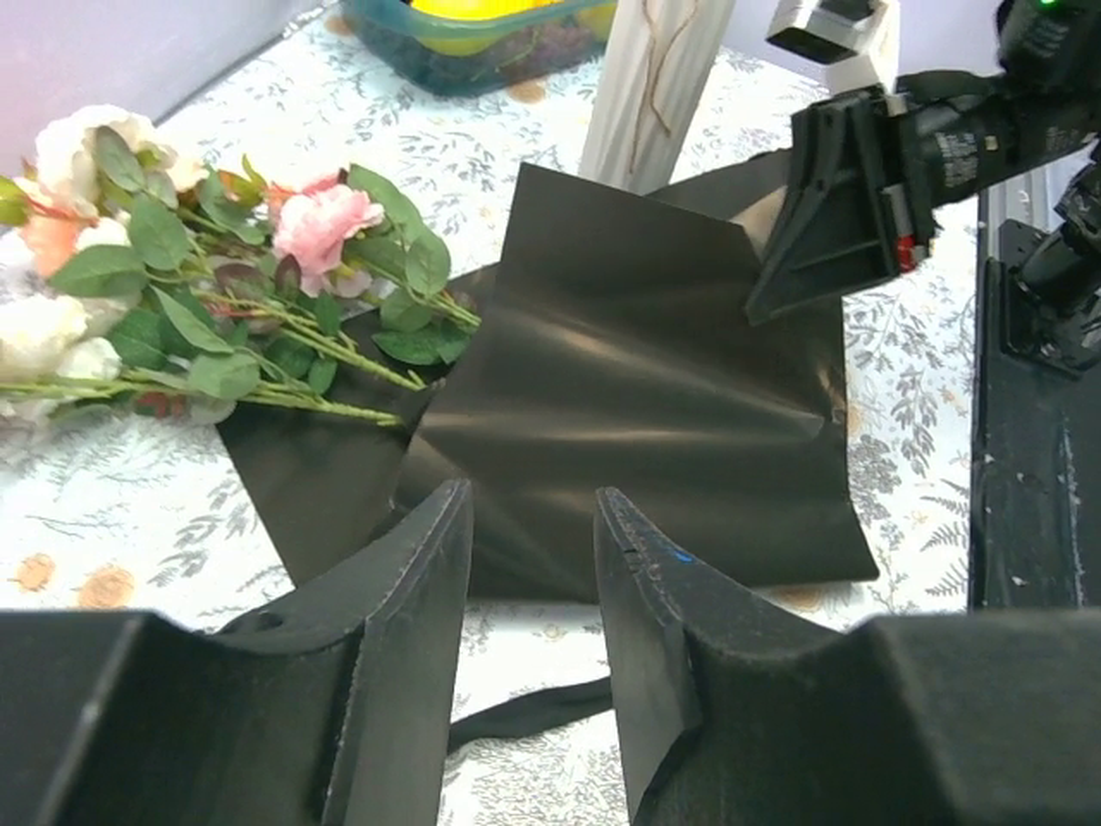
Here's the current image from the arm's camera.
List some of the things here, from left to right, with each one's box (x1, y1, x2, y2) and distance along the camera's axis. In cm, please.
1. pink artificial flower: [17, 181, 96, 279]; 40.9 cm
2. white artificial flower: [36, 105, 158, 208]; 38.9 cm
3. white artificial flower: [76, 219, 131, 251]; 40.1 cm
4. white artificial flower: [165, 150, 208, 193]; 46.4 cm
5. pink artificial flower: [274, 184, 384, 298]; 41.9 cm

